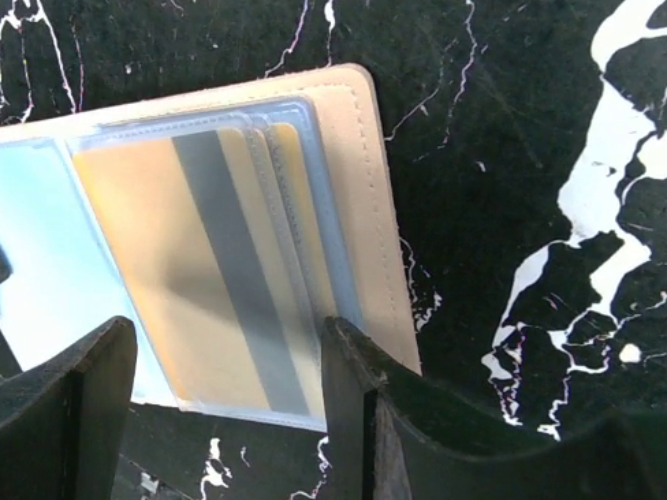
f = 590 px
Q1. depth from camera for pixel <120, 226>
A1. 16.1 cm.

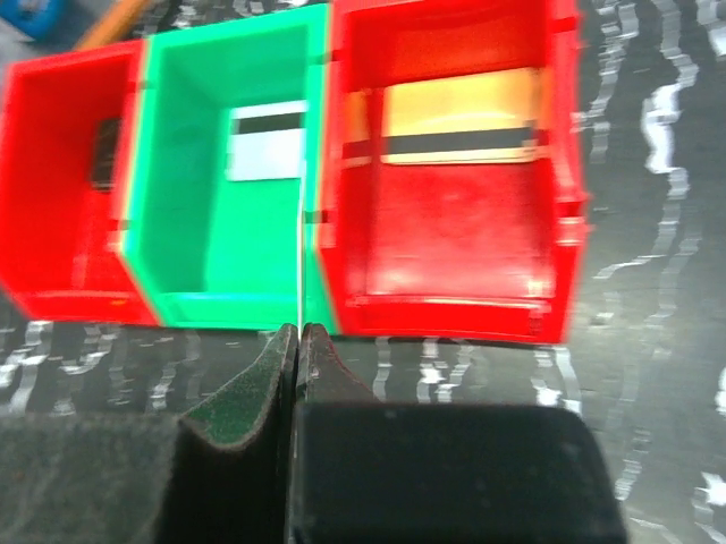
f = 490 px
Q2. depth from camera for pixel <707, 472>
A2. 25.7 cm.

